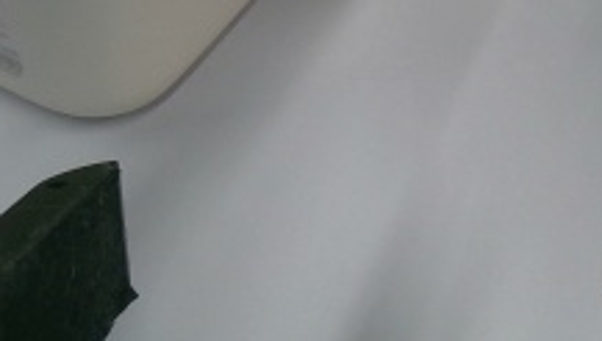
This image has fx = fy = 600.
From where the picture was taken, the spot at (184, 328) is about 181 millimetres away.
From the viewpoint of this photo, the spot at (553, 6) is 275 millimetres away.
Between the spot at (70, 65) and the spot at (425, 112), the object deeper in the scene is the spot at (425, 112).
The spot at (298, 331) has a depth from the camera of 185 millimetres.
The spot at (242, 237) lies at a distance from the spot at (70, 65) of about 74 millimetres.
